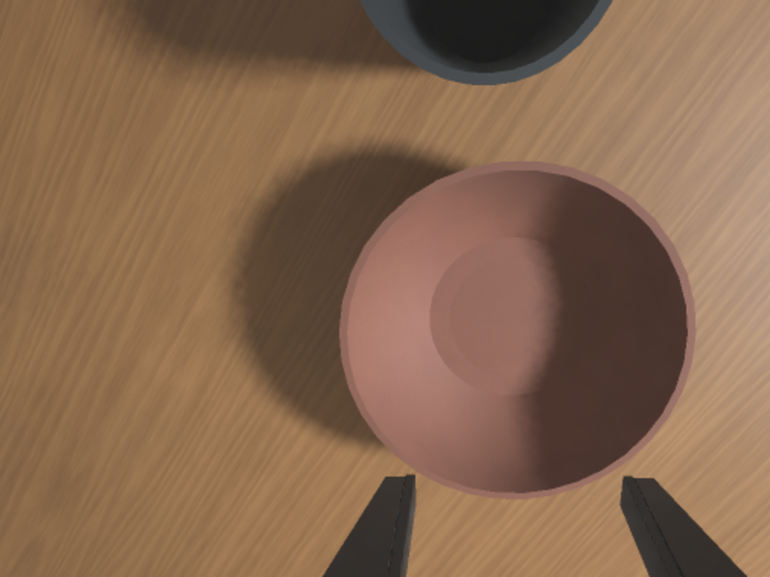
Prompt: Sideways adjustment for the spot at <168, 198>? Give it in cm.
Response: left: 13.5

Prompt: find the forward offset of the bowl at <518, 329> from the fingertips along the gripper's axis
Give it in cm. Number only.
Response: 15.2

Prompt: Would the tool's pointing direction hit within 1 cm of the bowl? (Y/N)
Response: N

